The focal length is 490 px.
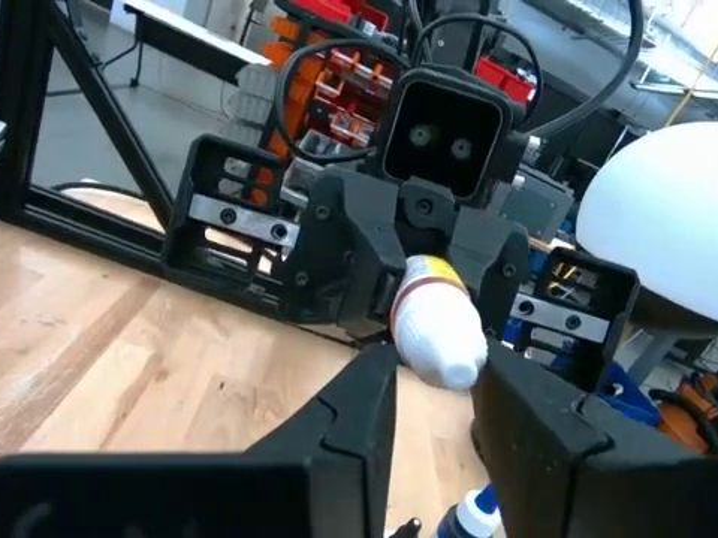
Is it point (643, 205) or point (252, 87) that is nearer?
point (643, 205)

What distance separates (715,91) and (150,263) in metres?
5.402

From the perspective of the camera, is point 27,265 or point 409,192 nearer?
point 409,192

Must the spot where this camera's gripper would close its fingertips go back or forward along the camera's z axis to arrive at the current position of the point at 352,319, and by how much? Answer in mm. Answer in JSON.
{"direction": "forward", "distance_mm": 51}

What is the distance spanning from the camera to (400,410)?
56.4 centimetres

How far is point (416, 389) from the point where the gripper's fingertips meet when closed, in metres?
0.531

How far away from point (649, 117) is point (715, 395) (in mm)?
2877

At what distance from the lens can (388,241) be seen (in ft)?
0.488

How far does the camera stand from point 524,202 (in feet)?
7.890

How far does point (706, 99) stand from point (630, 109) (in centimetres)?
80.1

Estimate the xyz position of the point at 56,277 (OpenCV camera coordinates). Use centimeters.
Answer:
(-32.0, 0.9, 53.0)

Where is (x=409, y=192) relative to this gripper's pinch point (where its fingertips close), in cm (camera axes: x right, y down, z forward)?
(0.3, -5.0, 8.7)

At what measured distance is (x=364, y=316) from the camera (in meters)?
0.148

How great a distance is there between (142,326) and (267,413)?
16.5cm

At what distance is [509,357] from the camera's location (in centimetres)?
9.1

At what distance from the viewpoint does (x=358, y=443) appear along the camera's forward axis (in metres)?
0.061

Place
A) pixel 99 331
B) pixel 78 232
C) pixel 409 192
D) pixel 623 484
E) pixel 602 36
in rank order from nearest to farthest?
pixel 623 484
pixel 409 192
pixel 99 331
pixel 78 232
pixel 602 36

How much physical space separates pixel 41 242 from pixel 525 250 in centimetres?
58.1

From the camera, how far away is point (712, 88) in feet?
14.095

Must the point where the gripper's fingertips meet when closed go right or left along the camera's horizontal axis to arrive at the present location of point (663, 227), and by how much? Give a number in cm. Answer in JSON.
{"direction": "right", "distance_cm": 24.7}

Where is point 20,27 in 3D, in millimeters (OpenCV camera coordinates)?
(-324, -232, 482)

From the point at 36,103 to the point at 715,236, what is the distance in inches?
26.10

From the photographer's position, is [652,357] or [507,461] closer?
[507,461]

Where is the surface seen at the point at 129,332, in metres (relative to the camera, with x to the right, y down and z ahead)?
(-0.231, 0.064, 0.501)

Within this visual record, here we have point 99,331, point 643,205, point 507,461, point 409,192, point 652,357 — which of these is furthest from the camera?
point 652,357

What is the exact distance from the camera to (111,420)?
39.8 centimetres

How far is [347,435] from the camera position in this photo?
62mm
